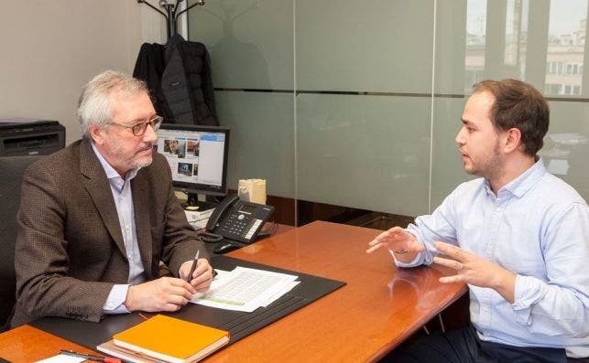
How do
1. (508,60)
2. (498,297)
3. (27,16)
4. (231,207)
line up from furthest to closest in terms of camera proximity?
(27,16) → (508,60) → (231,207) → (498,297)

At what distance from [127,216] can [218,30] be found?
3.00 meters

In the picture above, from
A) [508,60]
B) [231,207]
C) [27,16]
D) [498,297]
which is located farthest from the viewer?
[27,16]

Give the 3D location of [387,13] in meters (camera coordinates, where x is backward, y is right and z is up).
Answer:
(-3.75, 0.56, 1.02)

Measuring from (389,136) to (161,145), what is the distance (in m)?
1.52

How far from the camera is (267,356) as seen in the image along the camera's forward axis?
4.72 feet

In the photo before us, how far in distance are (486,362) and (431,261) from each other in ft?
1.22

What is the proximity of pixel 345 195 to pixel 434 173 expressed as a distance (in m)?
0.68

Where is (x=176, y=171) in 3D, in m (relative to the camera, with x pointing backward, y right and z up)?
(-3.01, -0.57, 0.05)

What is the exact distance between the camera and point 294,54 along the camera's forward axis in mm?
4277

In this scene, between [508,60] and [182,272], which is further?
[508,60]

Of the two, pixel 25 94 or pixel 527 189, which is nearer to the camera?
pixel 527 189

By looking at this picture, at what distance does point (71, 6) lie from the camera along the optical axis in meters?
4.27

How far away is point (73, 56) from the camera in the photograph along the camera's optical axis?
4.36m

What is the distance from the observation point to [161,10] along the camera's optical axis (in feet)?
15.8

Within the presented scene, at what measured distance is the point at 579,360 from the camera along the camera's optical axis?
1882mm

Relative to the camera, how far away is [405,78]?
3.75 metres

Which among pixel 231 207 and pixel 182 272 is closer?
pixel 182 272

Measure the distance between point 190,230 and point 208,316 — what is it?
608mm

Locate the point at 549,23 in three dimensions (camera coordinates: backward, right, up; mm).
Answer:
(-3254, 1337, 832)

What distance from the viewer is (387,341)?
152 centimetres

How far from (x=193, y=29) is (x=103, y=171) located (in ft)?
10.5

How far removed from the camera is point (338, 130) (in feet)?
13.6
